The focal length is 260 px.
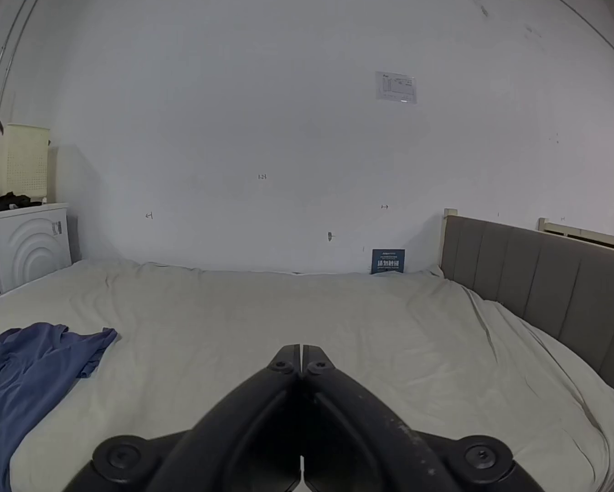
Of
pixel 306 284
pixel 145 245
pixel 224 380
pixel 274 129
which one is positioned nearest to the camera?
pixel 224 380

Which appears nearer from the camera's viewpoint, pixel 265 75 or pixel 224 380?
pixel 224 380

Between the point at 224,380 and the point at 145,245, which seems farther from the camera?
the point at 145,245

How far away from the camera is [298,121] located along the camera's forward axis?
1175 mm

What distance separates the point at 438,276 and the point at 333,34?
1371 millimetres

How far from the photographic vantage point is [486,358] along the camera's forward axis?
503 mm

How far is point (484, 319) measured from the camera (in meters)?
0.661

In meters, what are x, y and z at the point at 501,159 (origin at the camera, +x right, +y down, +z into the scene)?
(1.162, -0.506, 1.205)

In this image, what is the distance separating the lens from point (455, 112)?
115.8 centimetres

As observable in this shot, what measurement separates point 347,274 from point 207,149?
3.094 ft

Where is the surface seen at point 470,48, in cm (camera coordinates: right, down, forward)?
(101.7, -120.6, 106.8)

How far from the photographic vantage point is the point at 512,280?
66.6 centimetres

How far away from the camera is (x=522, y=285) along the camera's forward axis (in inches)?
24.15

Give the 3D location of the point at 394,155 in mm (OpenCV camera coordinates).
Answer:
(441, -452, 1210)

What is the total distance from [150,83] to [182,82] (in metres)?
0.218

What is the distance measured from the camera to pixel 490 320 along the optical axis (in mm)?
641

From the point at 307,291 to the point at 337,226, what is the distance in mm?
417

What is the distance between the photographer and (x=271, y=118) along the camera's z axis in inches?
46.11

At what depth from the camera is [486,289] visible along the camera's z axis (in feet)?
2.638

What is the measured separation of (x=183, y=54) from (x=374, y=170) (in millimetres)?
1248

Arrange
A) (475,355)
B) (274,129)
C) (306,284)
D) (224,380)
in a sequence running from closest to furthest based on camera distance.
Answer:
1. (224,380)
2. (475,355)
3. (306,284)
4. (274,129)

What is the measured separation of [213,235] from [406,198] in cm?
100.7

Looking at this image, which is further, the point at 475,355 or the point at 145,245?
the point at 145,245
